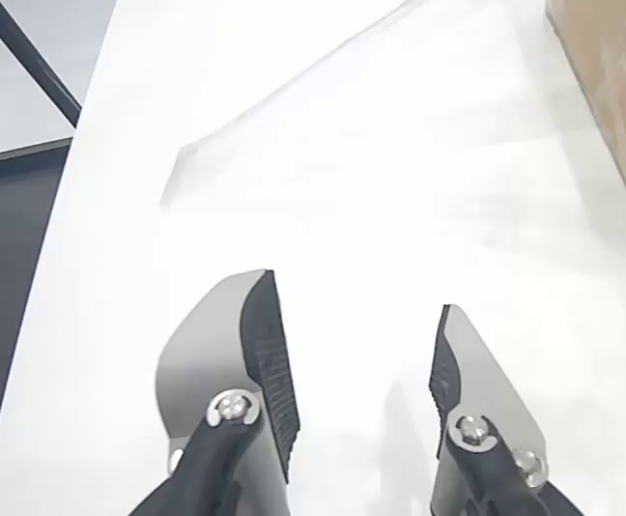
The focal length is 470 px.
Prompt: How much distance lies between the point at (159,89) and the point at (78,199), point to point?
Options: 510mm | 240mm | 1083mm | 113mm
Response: 113mm

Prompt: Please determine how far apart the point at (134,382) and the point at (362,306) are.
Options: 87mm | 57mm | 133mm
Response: 133mm

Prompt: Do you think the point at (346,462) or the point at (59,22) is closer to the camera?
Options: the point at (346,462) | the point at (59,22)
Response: the point at (346,462)

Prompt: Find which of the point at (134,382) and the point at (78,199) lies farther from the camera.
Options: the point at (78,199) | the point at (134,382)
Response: the point at (78,199)

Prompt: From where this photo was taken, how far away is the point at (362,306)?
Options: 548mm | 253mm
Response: 253mm

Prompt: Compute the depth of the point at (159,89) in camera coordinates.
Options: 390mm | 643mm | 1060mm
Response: 390mm

